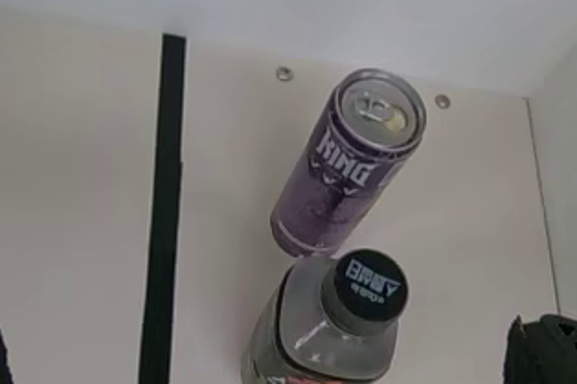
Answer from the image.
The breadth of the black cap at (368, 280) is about 1.4 in.
